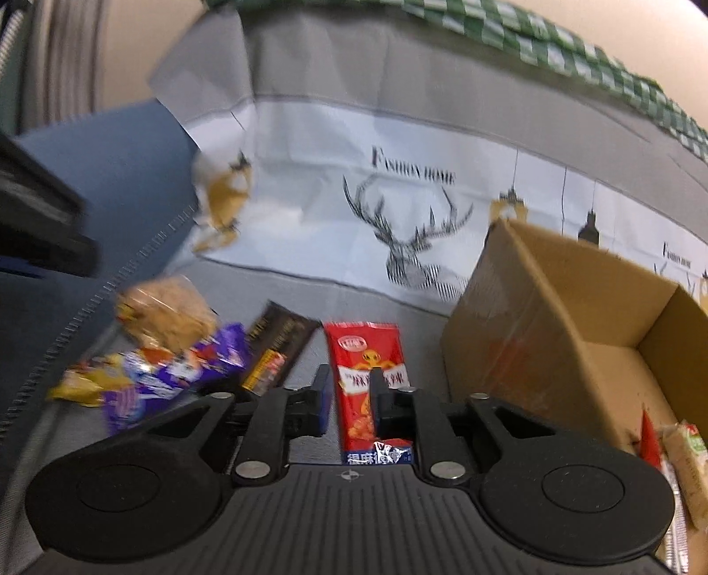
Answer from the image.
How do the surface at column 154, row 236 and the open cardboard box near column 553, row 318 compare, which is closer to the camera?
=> the open cardboard box near column 553, row 318
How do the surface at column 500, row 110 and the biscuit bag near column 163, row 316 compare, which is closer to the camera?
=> the biscuit bag near column 163, row 316
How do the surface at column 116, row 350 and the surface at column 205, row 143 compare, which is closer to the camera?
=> the surface at column 116, row 350
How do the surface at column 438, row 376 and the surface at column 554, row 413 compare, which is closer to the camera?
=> the surface at column 554, row 413
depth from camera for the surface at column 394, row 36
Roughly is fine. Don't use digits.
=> fourteen inches
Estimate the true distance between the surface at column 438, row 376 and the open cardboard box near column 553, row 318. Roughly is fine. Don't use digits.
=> six inches
